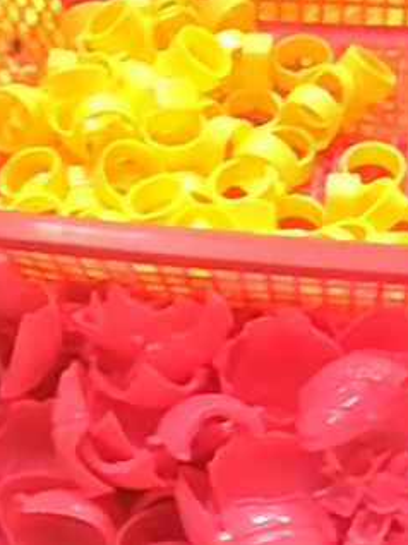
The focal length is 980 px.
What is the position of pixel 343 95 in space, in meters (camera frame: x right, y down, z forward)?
(0.058, -0.072, 0.421)

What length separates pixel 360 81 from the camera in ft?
1.404

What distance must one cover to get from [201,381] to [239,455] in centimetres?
3.8

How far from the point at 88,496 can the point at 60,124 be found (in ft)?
0.516

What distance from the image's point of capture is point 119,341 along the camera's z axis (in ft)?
1.147

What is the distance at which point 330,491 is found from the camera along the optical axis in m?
0.316

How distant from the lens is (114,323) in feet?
1.143

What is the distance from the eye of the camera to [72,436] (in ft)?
1.074

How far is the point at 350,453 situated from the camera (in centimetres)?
31.8

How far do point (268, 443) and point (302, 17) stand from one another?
0.231 m

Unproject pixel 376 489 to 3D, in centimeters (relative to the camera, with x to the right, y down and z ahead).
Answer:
(5.6, 7.0, 31.2)

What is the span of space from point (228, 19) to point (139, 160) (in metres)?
0.108

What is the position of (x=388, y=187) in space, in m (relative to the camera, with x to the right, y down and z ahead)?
(0.071, -0.032, 0.386)

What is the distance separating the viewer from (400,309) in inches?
13.85

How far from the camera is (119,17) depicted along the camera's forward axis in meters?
0.437

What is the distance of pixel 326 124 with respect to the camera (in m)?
0.415
